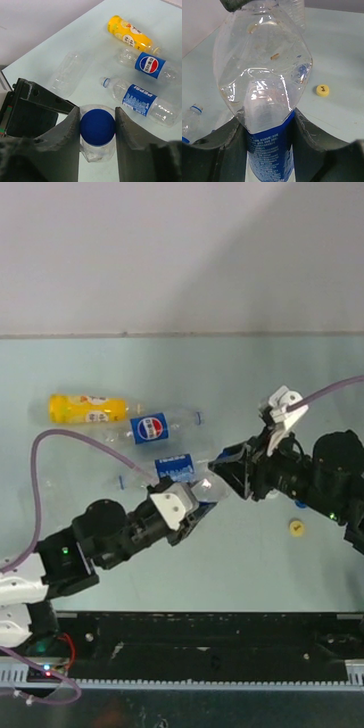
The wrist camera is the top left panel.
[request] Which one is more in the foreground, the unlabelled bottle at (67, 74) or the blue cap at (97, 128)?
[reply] the blue cap
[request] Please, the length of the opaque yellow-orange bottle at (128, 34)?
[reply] 210 mm
